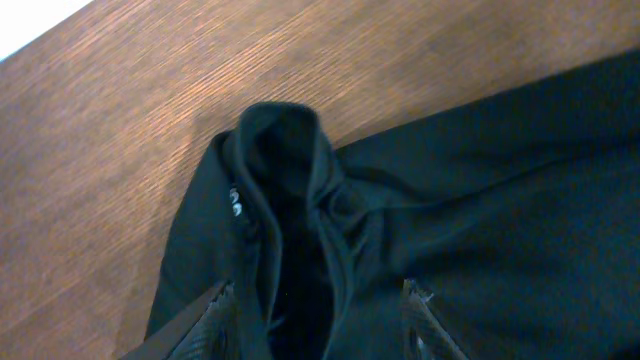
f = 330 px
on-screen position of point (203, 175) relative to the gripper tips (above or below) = above
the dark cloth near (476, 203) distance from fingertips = 121 millimetres
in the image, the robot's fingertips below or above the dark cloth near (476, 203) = below
